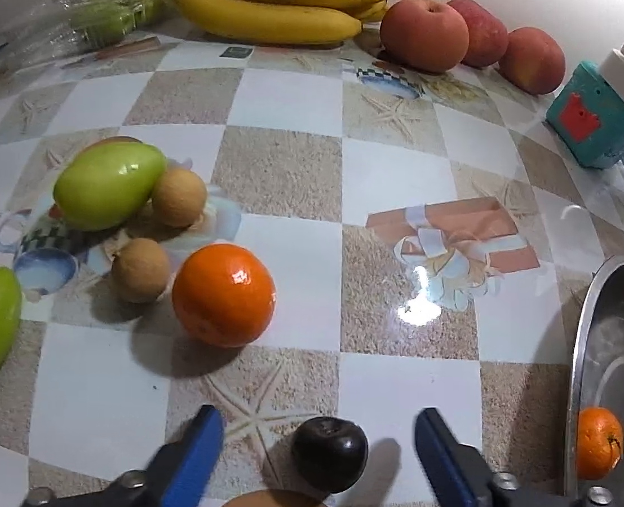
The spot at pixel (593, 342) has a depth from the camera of 157 mm.
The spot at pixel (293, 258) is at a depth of 154 mm.
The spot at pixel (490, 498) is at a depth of 57 mm.
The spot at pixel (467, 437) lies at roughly 124 mm from the camera.
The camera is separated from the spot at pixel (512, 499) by 54 mm.
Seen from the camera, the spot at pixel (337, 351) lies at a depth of 136 mm.
